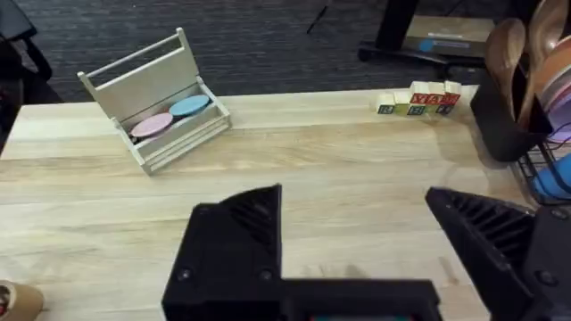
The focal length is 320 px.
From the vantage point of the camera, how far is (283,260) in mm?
525

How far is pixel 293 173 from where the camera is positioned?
1.980ft

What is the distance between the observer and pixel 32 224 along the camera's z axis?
55.5cm

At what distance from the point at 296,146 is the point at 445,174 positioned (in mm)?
282

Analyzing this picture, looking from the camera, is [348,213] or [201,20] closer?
[348,213]

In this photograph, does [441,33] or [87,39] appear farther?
[87,39]

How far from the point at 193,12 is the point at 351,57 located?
3.756 ft

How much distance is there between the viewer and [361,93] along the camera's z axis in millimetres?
701

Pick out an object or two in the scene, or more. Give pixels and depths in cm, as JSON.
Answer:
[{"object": "grey slatted tray", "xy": [155, 111], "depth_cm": 64.0}]

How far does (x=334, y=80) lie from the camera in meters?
1.939

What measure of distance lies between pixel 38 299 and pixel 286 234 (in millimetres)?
386

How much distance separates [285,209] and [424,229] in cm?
23.7

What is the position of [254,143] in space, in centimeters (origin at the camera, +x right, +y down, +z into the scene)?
(-5.5, -4.1, 63.7)

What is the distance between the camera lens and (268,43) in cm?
211.0

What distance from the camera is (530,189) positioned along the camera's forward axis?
0.579 metres

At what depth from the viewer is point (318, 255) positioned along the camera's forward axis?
0.529 m

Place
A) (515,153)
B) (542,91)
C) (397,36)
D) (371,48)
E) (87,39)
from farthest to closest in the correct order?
(87,39)
(371,48)
(397,36)
(542,91)
(515,153)

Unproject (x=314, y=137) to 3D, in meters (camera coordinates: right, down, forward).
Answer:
(0.063, -0.052, 0.643)
